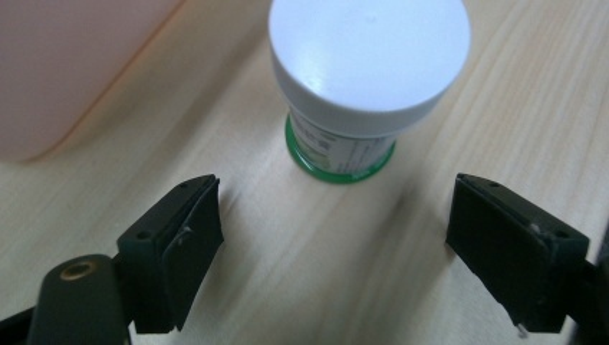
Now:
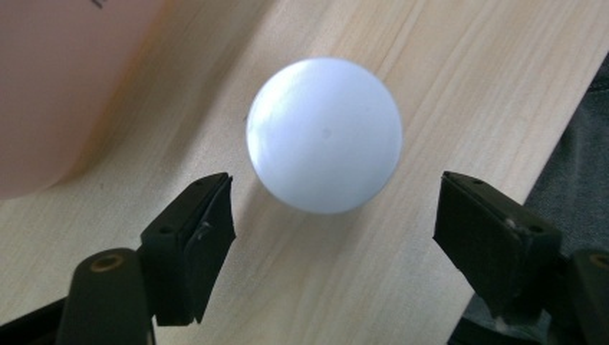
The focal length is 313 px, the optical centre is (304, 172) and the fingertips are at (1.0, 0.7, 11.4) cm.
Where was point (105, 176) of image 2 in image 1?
[99, 153]
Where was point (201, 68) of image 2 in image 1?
[221, 50]
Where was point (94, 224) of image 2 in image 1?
[73, 208]
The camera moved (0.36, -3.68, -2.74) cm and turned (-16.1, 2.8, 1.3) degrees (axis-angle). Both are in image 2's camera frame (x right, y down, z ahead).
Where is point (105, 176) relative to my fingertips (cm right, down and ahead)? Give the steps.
In image 1: (99, 153)
Lens distortion: small
Corrected for the turn = (99, 153) rotated by (16.1, -2.8, -1.3) degrees = (62, 64)
Shift in y = 64 − 176 = -112 px
Pixels from centre = 64 − 172 = -108 px
Depth = (focal length × move down − pixels from centre × move ahead) / shift = (313 × (-3.68) − (-108) × (-2.74)) / (-112) = (-1151.84 − 295.92) / (-112) = -1447.76 / (-112) = 12.9 cm
Right of the camera = (x − centre x) × depth / focal length = (105 − 304) × 12.9 / 313 = -8.2 cm
Down from the camera = (y − centre y) × depth / focal length = (176 − 172) × 12.9 / 313 = 0.2 cm
From the fingertips = (right, down, depth) − fingertips = (-8.2, 0.2, 12.9) − (1.0, 0.7, 11.4) = (-9.2, -0.5, 1.5) cm
Between the fingers? no
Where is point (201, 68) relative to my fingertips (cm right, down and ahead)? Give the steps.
In image 1: (221, 50)
Lens distortion: small
Corrected for the turn = (221, 50) rotated by (16.1, -2.8, -1.3) degrees = (184, -68)
Shift in y = -68 − 68 = -136 px
Pixels from centre = -68 − 172 = -240 px
Depth = (focal length × move down − pixels from centre × move ahead) / shift = (313 × (-3.68) − (-240) × (-2.74)) / (-136) = (-1151.84 − 657.6) / (-136) = -1809.44 / (-136) = 13.3 cm
Right of the camera = (x − centre x) × depth / focal length = (201 − 304) × 13.3 / 313 = -4.4 cm
Down from the camera = (y − centre y) × depth / focal length = (68 − 172) × 13.3 / 313 = -4.4 cm
From the fingertips = (right, down, depth) − fingertips = (-4.4, -4.4, 13.3) − (1.0, 0.7, 11.4) = (-5.4, -5.1, 1.9) cm
Between the fingers? no
